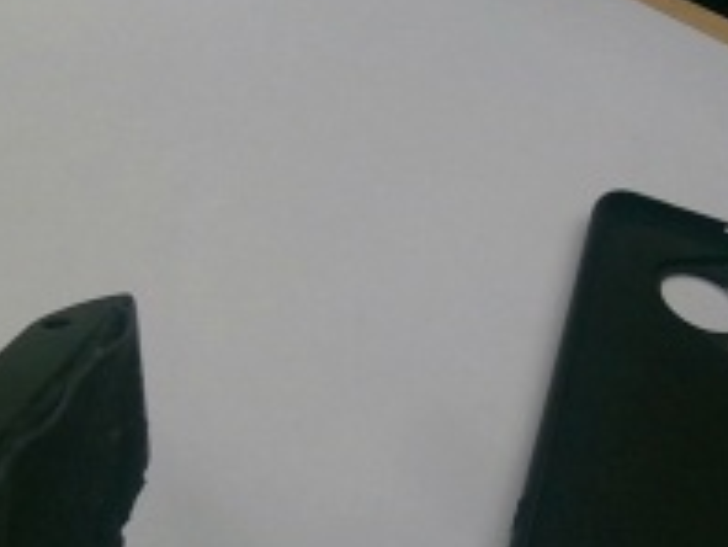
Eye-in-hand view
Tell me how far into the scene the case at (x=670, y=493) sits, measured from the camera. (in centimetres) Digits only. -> 19.3
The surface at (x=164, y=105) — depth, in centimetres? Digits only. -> 29.4
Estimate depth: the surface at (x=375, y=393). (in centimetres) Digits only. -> 20.9
